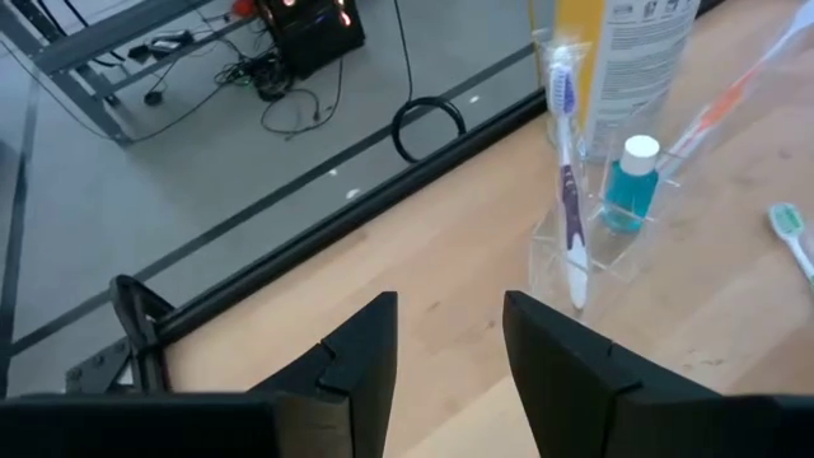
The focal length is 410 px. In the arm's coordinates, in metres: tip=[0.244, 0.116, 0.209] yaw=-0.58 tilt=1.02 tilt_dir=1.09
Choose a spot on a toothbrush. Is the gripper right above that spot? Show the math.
Toothbrush: at (784, 214)
Going straight down, the gripper lands at: (476, 456)
Error right in the picture ≈ 0.263 m
Error up in the picture ≈ 0.163 m
Picture right, in the arm's axes = (cos(yaw), sin(yaw)) = (cos(-0.58), sin(-0.58)) = (0.836, -0.548)
Picture up, in the arm's axes = (-sin(yaw), cos(yaw)) = (0.548, 0.836)
Move = error right * picture right + error up * picture up = 0.263 * (0.836, -0.548) + 0.163 * (0.548, 0.836) = (0.309, -0.008) m
New position = tip + move = (0.244, 0.116) + (0.309, -0.008) = (0.553, 0.108) m
Distance to move = sqrt(0.309^2 + (-0.008)^2) = 0.309 m
Lined up (within 0.02 m)? 0.309 >= 0.02, so no
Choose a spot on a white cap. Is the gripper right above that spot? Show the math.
White cap: at (642, 146)
Going straight down, the gripper lands at: (476, 456)
Error right in the picture ≈ 0.139 m
Error up in the picture ≈ 0.177 m
Picture right, in the arm's axes = (cos(yaw), sin(yaw)) = (cos(-0.58), sin(-0.58)) = (0.836, -0.548)
Picture up, in the arm's axes = (-sin(yaw), cos(yaw)) = (0.548, 0.836)
Move = error right * picture right + error up * picture up = 0.139 * (0.836, -0.548) + 0.177 * (0.548, 0.836) = (0.213, 0.072) m
New position = tip + move = (0.244, 0.116) + (0.213, 0.072) = (0.457, 0.188) m
Distance to move = sqrt(0.213^2 + 0.072^2) = 0.225 m
Lined up (within 0.02 m)? 0.225 >= 0.02, so no
